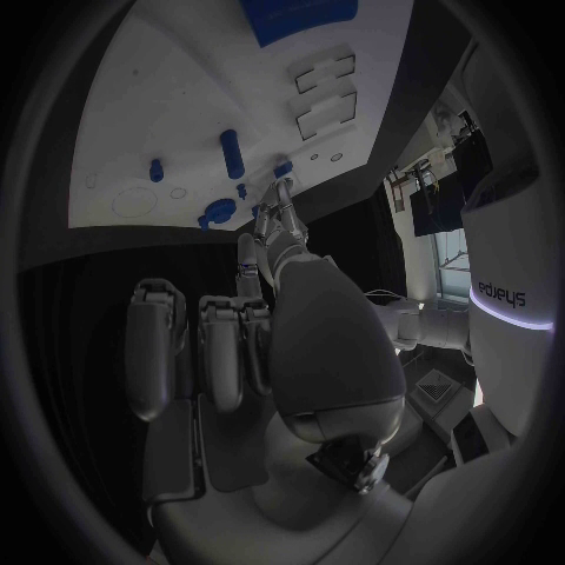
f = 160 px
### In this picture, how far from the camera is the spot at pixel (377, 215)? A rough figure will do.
Close to 153 cm.

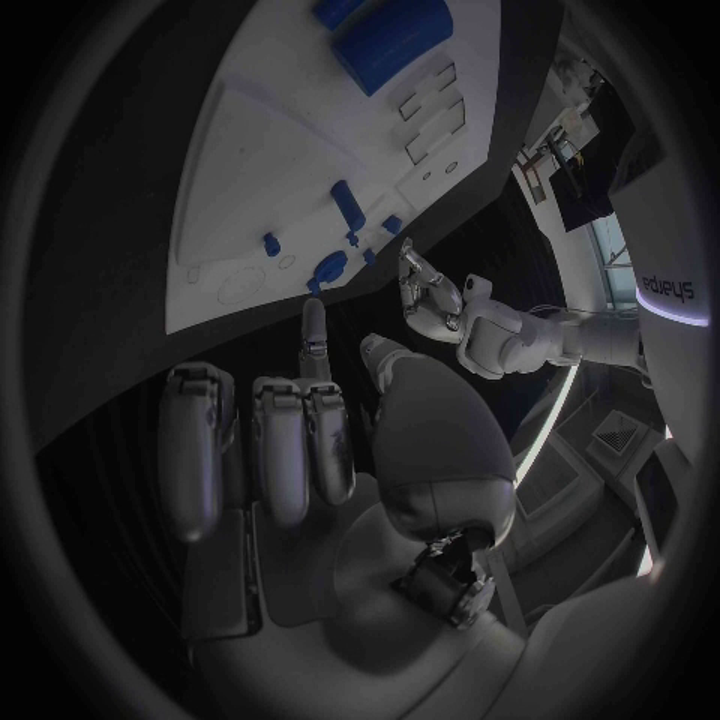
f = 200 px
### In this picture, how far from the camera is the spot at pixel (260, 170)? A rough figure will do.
Close to 10 cm.

